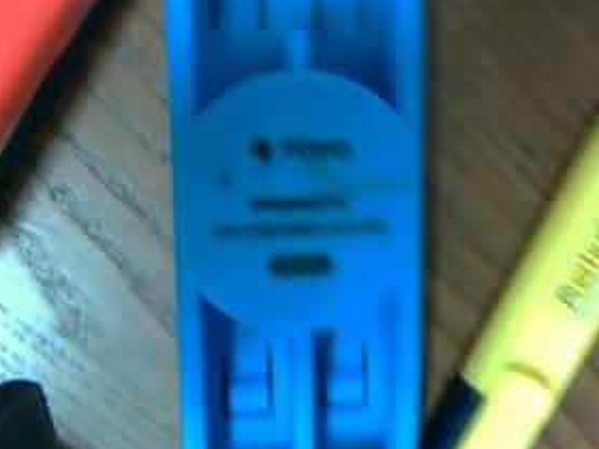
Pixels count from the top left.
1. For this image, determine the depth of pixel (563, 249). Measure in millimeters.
164 mm.
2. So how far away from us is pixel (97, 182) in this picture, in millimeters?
166 mm.
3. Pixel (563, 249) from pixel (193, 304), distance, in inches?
3.4 in.
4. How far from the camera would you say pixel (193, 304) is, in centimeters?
14.8 cm.
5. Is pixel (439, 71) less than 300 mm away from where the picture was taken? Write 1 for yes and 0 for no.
1
